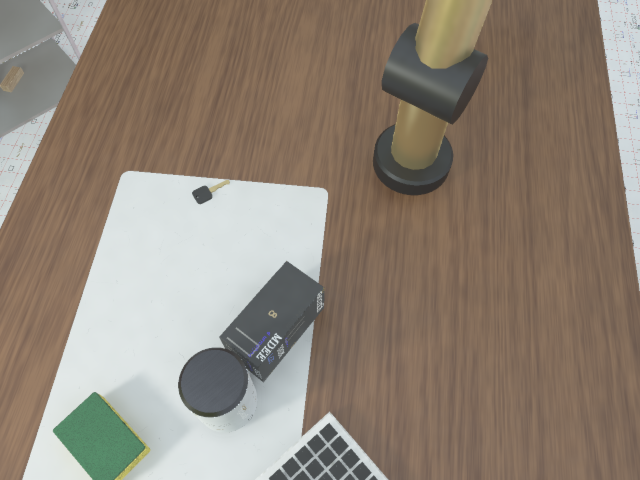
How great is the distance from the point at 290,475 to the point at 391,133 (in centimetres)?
49.5

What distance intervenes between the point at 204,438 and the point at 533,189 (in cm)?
58.0

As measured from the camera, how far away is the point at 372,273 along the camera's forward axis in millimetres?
759

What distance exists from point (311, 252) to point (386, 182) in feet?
0.512

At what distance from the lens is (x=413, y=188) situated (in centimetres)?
79.7

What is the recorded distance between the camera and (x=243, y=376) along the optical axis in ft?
1.908

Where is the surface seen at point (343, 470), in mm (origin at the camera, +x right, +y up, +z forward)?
(27, -262, 625)

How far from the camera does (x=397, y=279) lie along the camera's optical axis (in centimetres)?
75.5

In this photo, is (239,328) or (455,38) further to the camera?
(239,328)

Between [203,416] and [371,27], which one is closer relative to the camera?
[203,416]

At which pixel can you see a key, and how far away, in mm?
(207, 192), 814 mm

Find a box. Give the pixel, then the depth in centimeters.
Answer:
(274, 320), 65.0 centimeters

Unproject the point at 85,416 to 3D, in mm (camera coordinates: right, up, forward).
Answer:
(-273, -206, 640)

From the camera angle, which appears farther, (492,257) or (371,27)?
(371,27)

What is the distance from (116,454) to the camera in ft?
2.038

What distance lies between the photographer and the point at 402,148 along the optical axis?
770 millimetres

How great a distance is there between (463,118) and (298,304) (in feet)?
1.441

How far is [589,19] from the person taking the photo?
0.995 metres

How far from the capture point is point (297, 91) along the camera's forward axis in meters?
0.912
